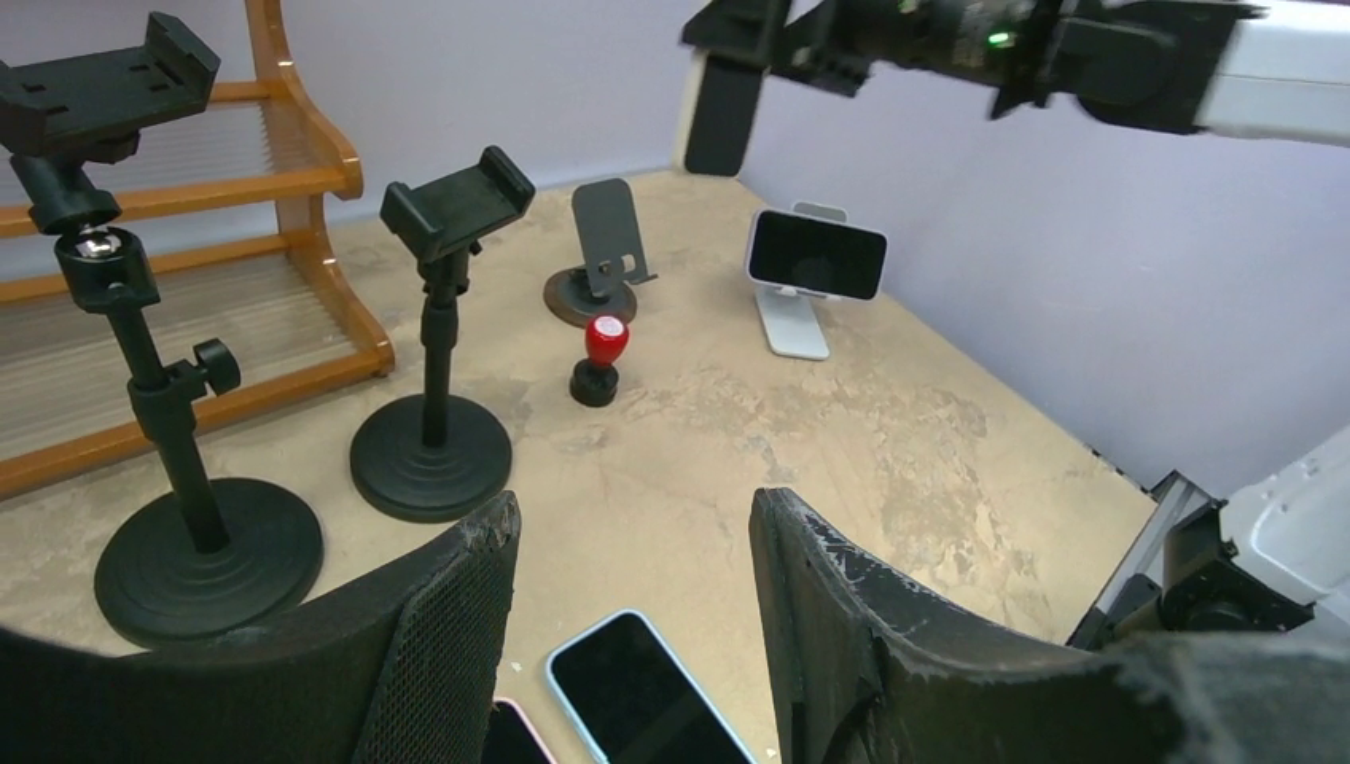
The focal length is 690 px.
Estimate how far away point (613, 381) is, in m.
0.587
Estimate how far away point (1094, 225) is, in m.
0.715
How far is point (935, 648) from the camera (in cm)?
6.7
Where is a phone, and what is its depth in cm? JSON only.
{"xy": [817, 255], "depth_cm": 69.4}
